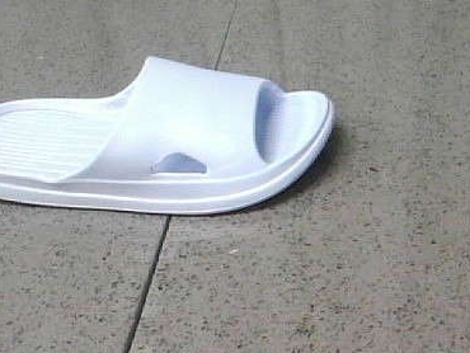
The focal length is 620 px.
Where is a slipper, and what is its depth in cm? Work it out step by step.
Position in the image: (192, 141)
Opposite edges: (140, 211), (150, 57)
Apparent span = sqrt((150 - 140)**2 + (211 - 57)**2) = 154 px
Actual span ~ 9.8 cm
Depth = focal length * actual span / apparent span = 620 * 9.8 / 154 = 39.5 cm
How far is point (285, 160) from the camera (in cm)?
36.9
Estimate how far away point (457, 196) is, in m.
0.375
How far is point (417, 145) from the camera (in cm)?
41.5
